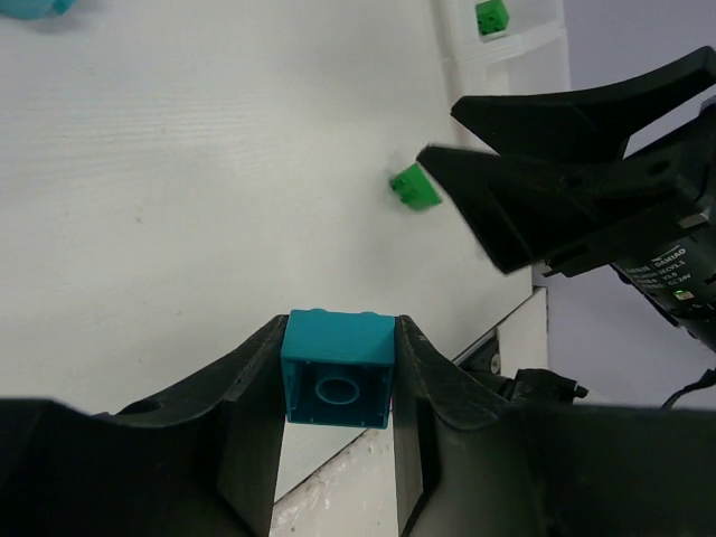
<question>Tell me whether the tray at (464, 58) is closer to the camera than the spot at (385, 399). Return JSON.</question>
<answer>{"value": false}</answer>
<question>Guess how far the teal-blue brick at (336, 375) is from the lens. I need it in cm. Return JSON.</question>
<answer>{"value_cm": 12.5}</answer>
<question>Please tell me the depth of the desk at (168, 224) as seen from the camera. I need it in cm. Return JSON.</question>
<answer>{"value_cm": 28.8}</answer>
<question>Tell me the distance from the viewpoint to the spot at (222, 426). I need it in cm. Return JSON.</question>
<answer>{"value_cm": 7.0}</answer>
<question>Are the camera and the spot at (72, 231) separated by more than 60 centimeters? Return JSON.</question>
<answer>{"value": false}</answer>
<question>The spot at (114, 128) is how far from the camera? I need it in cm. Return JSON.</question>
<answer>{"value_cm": 25.9}</answer>
